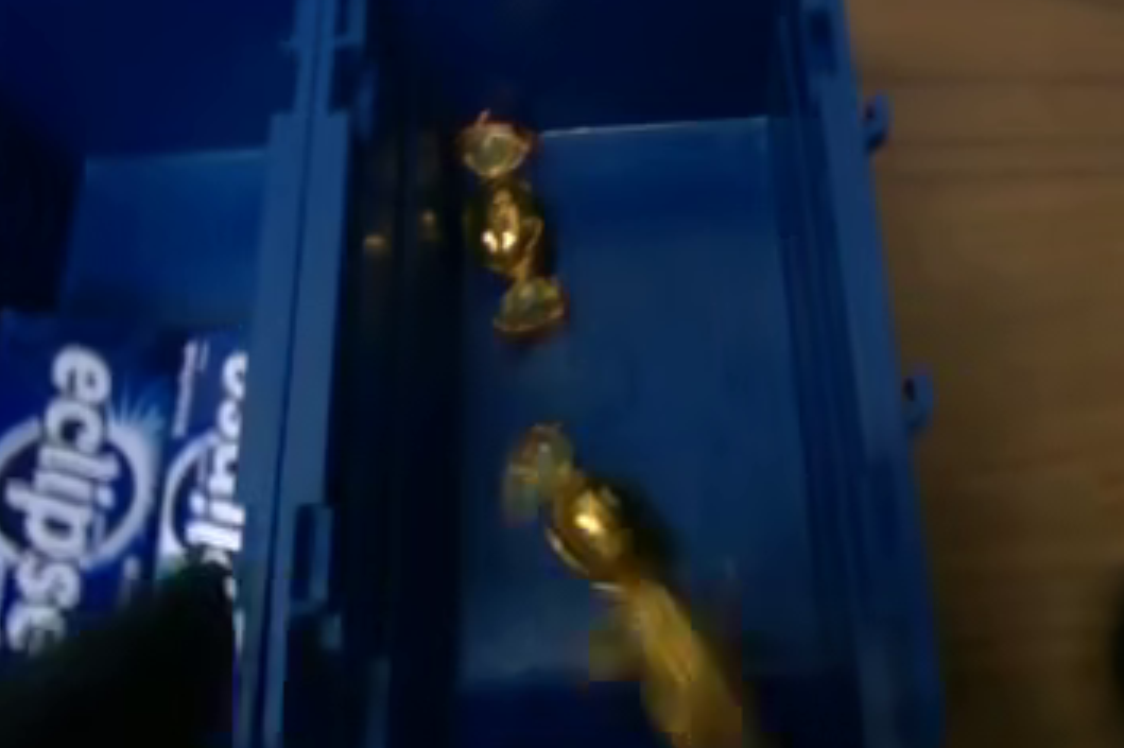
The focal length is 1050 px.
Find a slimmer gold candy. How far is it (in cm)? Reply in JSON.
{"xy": [504, 214], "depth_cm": 25.6}
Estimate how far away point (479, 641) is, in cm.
22.7
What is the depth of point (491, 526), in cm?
23.7
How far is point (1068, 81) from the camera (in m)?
0.285
